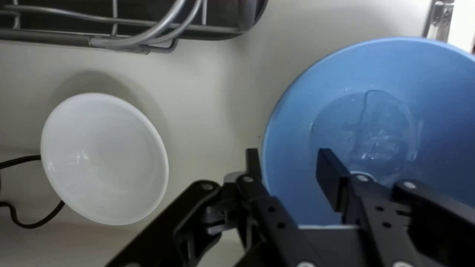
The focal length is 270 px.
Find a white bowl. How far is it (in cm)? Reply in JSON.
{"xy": [104, 160], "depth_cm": 29.9}
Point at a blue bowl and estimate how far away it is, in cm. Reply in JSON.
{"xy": [297, 122], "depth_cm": 21.9}
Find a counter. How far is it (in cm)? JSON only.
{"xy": [207, 111], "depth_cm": 27.1}
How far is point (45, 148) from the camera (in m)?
0.28
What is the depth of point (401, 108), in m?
0.23
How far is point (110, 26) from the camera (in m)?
0.22
